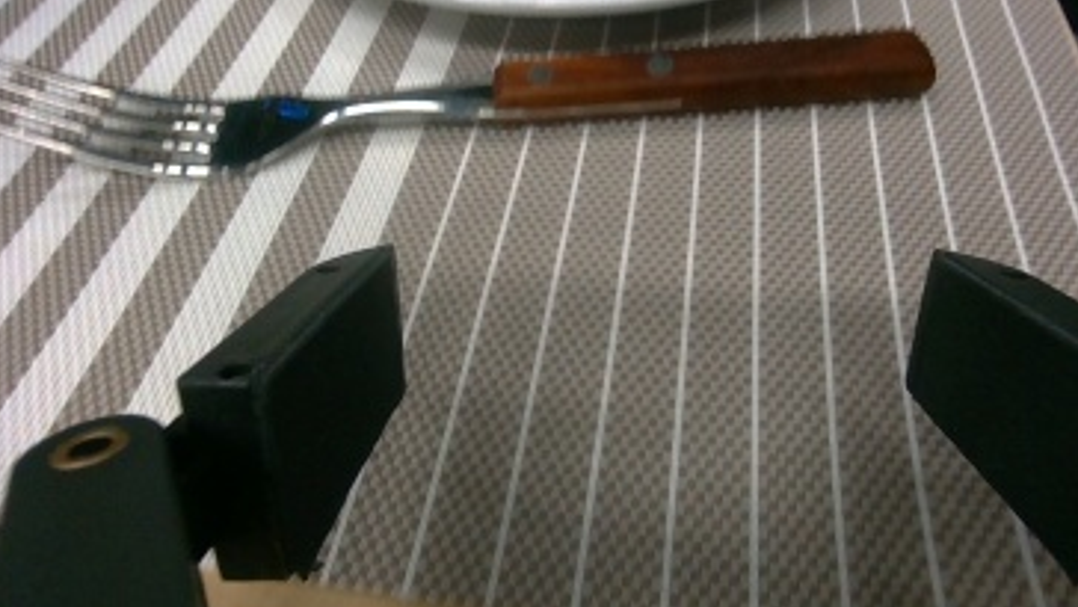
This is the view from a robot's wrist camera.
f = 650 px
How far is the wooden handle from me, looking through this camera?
The camera is 0.141 meters from the wooden handle.

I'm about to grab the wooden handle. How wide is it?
It measures about 0.013 meters.

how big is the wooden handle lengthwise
Around 0.097 meters long.

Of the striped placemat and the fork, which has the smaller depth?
I'd say the striped placemat.

